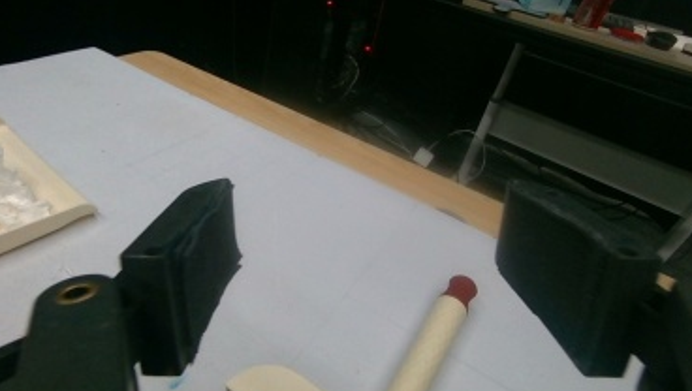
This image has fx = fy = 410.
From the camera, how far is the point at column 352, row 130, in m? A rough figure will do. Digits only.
1.95

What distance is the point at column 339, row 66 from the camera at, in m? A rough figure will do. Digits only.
1.89

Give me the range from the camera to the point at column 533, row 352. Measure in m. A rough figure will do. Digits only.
0.30

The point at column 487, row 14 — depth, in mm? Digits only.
1010

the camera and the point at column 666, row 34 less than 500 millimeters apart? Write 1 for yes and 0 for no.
0

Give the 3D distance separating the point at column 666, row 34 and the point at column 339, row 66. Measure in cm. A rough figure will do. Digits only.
120

